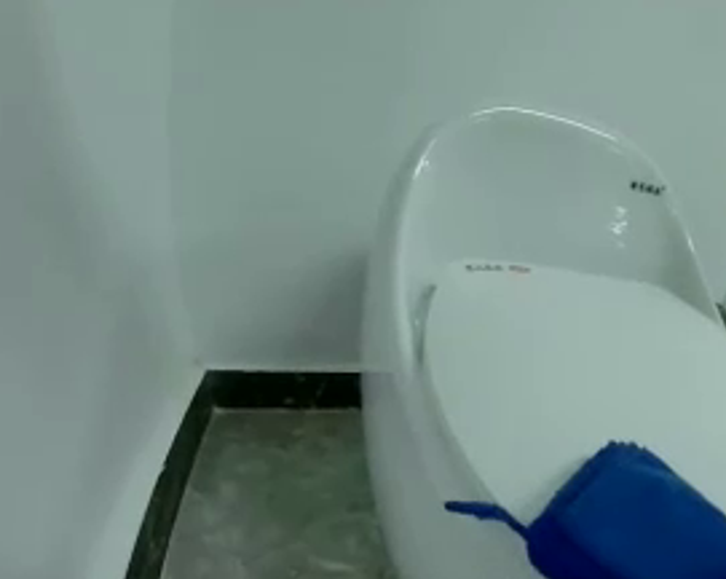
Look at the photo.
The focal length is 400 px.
Pick the nearer of the cloth at (x=646, y=524) and point (x=314, y=223). Reply in plain English.
That's the cloth at (x=646, y=524).
Out of point (x=617, y=478) and point (x=681, y=288), which one is the farther away? Reply in plain English.
Point (x=681, y=288) is deeper.
So how far away from us is point (x=411, y=277) in this picture? Reply in plain English.
It's roughly 36.2 cm from the lens.
Quick check: how far is point (x=617, y=478) from the cloth at (x=646, y=524)? Reply in plain English.
About 2.1 cm, straight-line.
